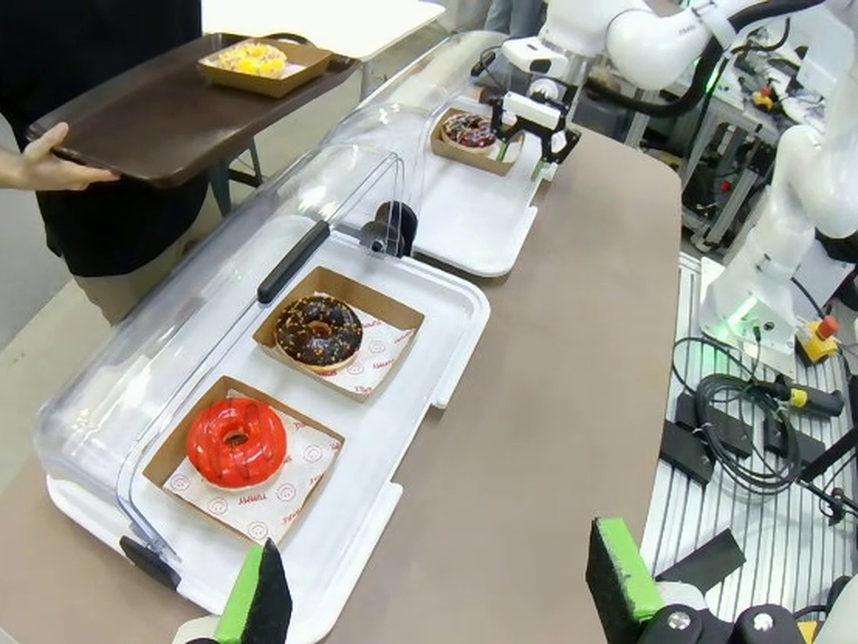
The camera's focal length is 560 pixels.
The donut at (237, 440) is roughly 9.3 cm across.
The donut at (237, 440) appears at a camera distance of 50.5 cm.
